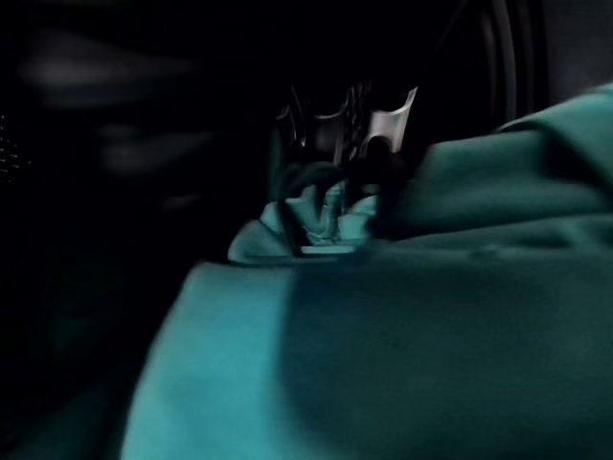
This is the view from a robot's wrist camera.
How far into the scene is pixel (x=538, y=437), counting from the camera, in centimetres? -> Around 3.1 centimetres
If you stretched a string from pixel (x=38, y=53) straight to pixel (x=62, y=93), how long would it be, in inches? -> Around 0.3 inches
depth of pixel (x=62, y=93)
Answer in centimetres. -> Around 5.8 centimetres
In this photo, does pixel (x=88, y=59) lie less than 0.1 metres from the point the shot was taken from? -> Yes
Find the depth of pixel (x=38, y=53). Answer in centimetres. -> Around 5.3 centimetres
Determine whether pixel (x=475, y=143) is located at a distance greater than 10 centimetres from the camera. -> No
